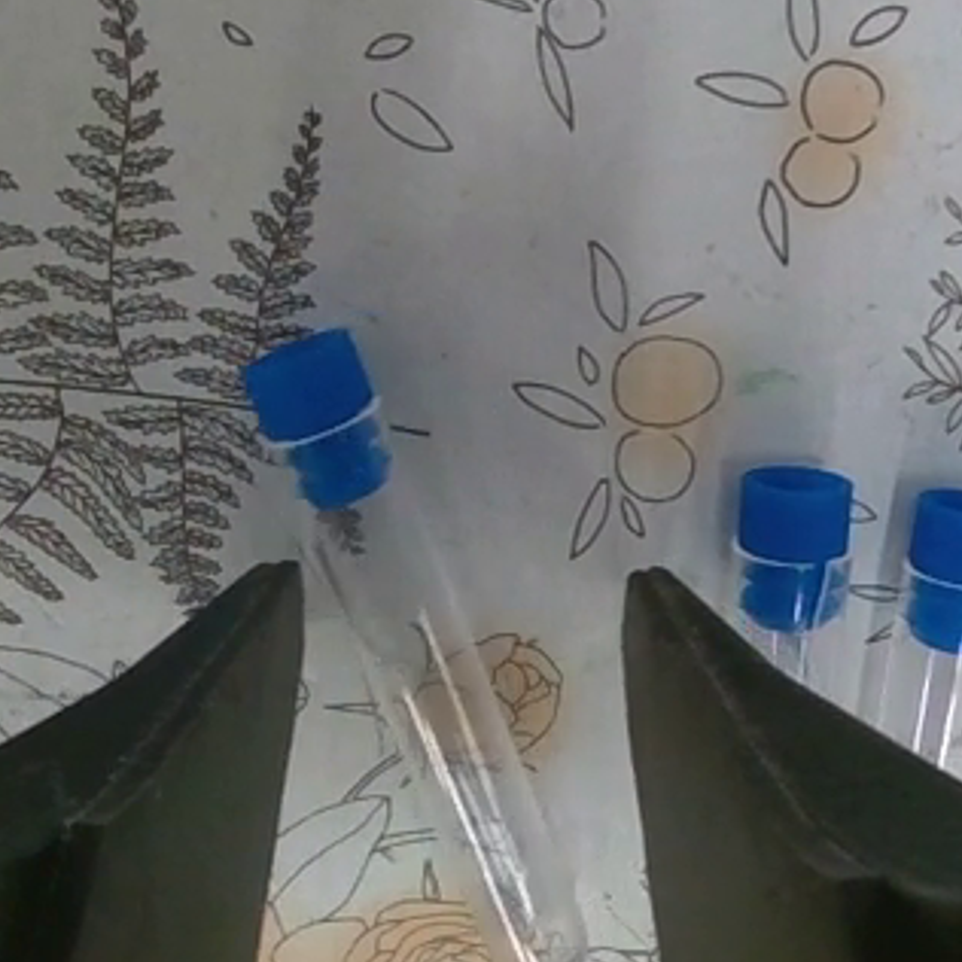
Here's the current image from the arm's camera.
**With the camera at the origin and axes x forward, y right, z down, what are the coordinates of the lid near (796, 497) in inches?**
[5.7, 1.4, 0.3]

